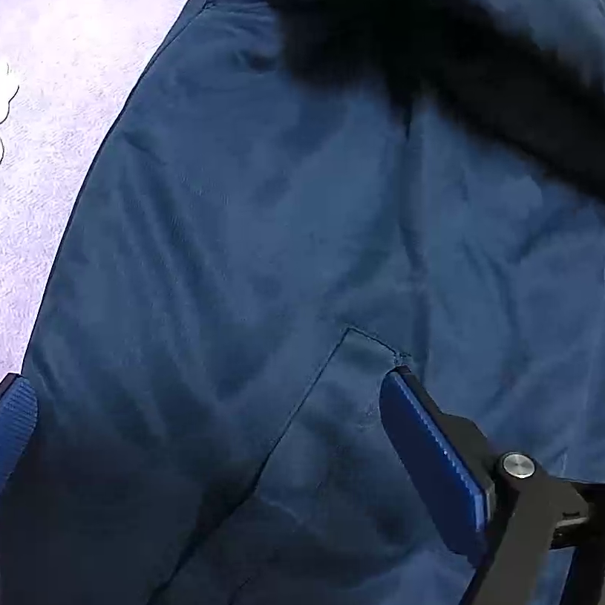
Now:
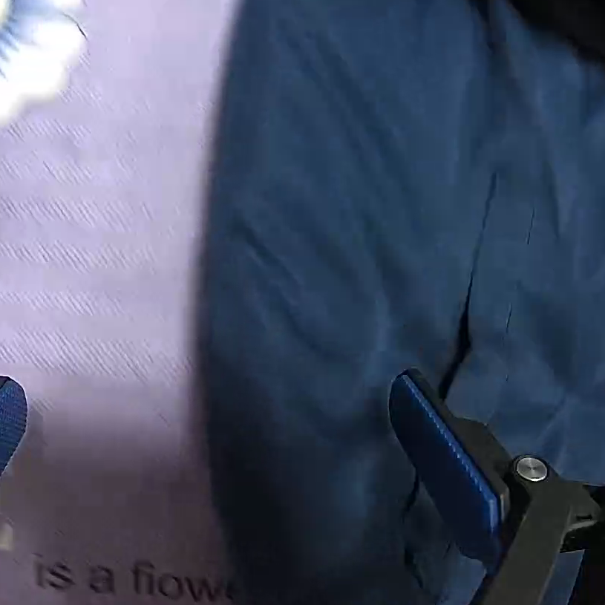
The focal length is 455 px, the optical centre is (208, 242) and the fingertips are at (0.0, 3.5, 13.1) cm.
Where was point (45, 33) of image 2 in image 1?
out of view
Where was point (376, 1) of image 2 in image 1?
[259, 119]
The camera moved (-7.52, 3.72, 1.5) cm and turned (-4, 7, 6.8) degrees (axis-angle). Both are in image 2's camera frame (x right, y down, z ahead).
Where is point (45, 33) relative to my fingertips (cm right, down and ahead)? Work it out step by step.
Match in image 1: out of view, so can't triangulate
Estimated depth ≈ 16.2 cm
Right of the camera ≈ -6.6 cm
Down from the camera ≈ -8.5 cm
Offset = (right, down, depth) - fingertips = (-6.6, -8.5, 16.2) - (0.0, 3.5, 13.1) = (-6.6, -12.0, 3.1) cm
Would the fingertips close on that exact spot? no
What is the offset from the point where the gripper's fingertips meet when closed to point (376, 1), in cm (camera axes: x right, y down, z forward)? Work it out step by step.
Match in image 1: (259, 119)
Lens distortion: too large to triangulate
Estimated depth ≈ 15.1 cm
Right of the camera ≈ 6.6 cm
Down from the camera ≈ -9.4 cm
Offset = (right, down, depth) - fingertips = (6.6, -9.4, 15.1) - (0.0, 3.5, 13.1) = (6.6, -12.9, 2.0) cm
Would the fingertips close on that exact spot? no
